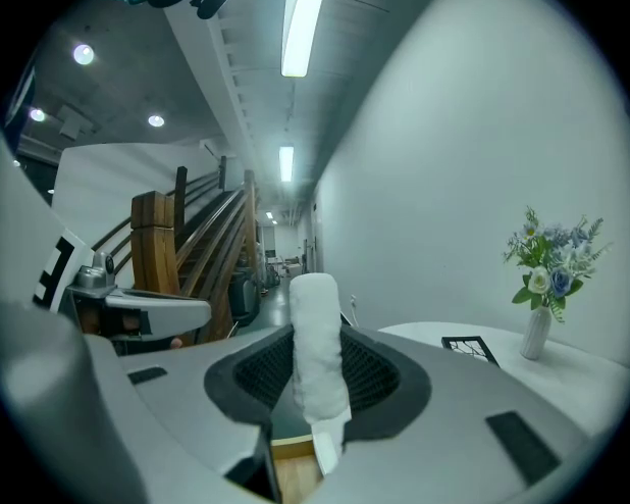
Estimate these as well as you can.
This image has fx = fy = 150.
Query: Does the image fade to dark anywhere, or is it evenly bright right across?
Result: It isn't even, as the corners fall off to black around the rounded wide-angle view.
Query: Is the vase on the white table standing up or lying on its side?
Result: Standing upright
Query: i need the depth for the point at (287, 185)
Reply in plain English.
Result: 3.32 m or so.
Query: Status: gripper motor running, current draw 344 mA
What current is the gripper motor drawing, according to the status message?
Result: 344 mA
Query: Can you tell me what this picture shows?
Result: It's a wide-angle view past a grey gripper holding a fuzzy white cylindrical object, with a wooden staircase on the left, a corridor ahead and a vase of flowers on a white table to the right.
